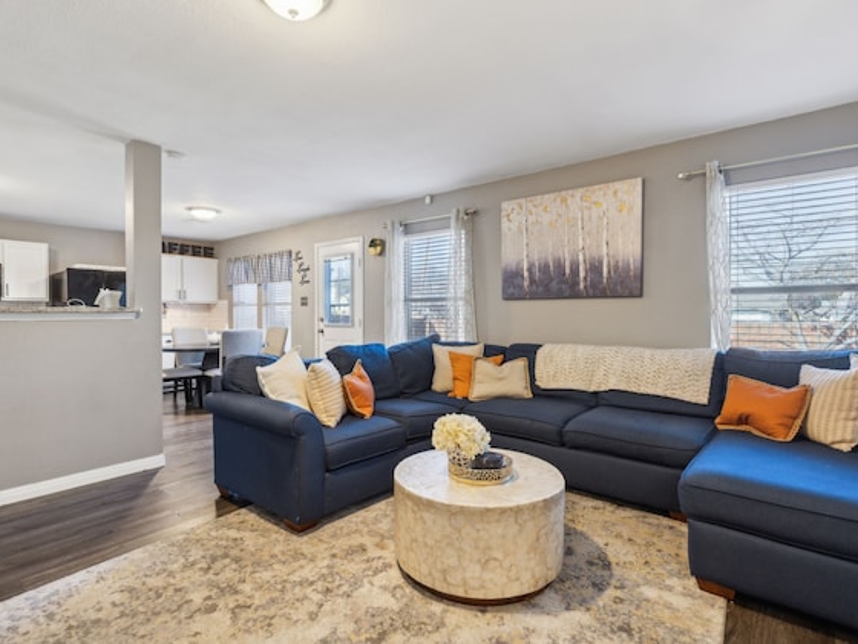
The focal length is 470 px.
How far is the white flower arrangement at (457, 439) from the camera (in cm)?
198.3
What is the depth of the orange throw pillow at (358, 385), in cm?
305.9
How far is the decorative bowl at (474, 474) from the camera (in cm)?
200.0
